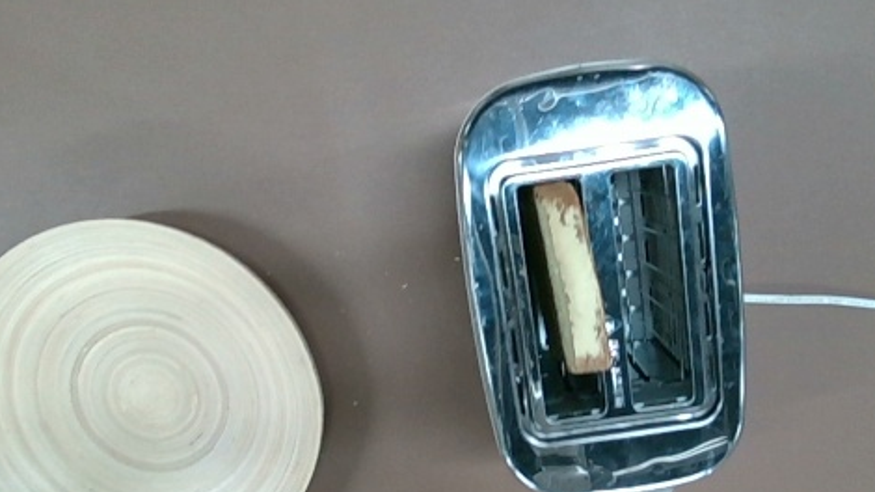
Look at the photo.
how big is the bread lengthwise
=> 103 mm
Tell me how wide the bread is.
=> 25 mm
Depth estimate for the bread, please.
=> 366 mm
